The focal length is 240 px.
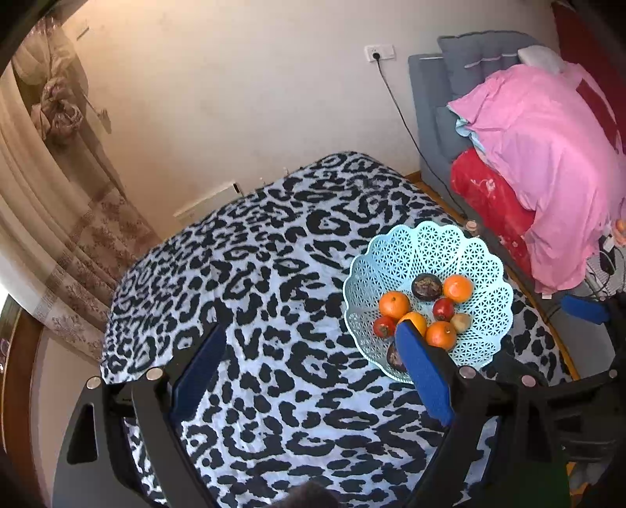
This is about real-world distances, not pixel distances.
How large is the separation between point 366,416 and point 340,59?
4.331 ft

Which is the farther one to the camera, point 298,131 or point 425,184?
point 425,184

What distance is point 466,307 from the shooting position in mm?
272

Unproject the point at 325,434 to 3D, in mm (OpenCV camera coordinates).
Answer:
(18, 211, 231)

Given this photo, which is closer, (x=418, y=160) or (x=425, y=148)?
(x=425, y=148)

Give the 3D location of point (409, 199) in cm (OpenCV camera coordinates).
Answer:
(18.5, -11.0, 41.5)

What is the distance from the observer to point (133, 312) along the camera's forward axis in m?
0.432

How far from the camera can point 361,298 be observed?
11.89 inches

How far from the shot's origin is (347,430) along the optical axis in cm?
22.8

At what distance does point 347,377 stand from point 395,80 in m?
1.380

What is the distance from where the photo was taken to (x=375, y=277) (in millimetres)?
321

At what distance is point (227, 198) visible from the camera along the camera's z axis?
4.050ft

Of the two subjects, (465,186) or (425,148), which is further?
(425,148)

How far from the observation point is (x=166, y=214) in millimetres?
1191

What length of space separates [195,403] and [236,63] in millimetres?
1202

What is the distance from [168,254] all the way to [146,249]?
0.908m

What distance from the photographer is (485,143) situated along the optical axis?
2.707 ft

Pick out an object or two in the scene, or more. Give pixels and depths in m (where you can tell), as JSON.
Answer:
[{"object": "basket", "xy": [485, 266], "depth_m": 0.261}, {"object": "dark fruit", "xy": [394, 358]}]
